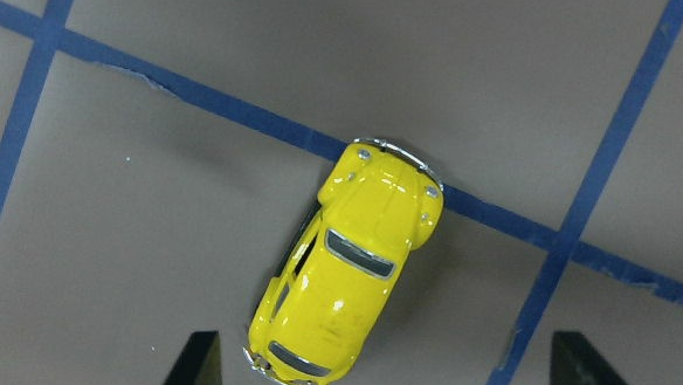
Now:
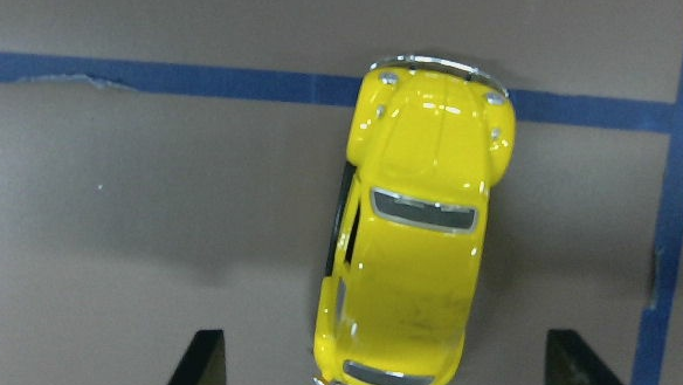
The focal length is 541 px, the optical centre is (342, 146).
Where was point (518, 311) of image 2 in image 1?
[404, 343]
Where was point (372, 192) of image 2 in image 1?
[328, 230]
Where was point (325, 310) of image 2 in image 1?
[268, 301]
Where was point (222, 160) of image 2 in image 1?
[225, 169]
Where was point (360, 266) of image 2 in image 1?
[304, 279]
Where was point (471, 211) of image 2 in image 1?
[391, 265]
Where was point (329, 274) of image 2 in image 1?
[278, 275]
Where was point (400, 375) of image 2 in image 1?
[307, 362]
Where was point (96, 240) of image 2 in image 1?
[111, 197]
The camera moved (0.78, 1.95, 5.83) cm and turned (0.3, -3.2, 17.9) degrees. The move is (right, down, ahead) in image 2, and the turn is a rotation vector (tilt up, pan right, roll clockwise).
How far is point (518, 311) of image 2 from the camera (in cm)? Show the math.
In image 1: (404, 343)
Lens distortion: small
With the camera's turn undone = (404, 343) rotated by (-0.3, 3.2, -17.9) degrees = (493, 315)
Disparity in x = 493 - 518 = -25 px
Pixels from centre = 493 - 342 = 151 px
Depth = (focal length × move right - pixels from centre × move ahead) / disparity = (541 × 0.78 - 151 × 5.83) / (-25) = (421.98 - 880.33) / (-25) = -458.35 / (-25) = 18.3 cm
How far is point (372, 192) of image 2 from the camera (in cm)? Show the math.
In image 1: (328, 230)
Lens distortion: small
With the camera's turn undone = (328, 230) rotated by (-0.3, 3.2, -17.9) degrees = (385, 229)
Disparity in y = 229 - 192 = 37 px
Pixels from centre = 229 - 146 = 83 px
Depth = (focal length × move down - pixels from centre × move ahead) / disparity = (541 × 1.95 - 83 × 5.83) / 37 = (1054.95 - 483.89) / 37 = 571.06 / 37 = 15.4 cm
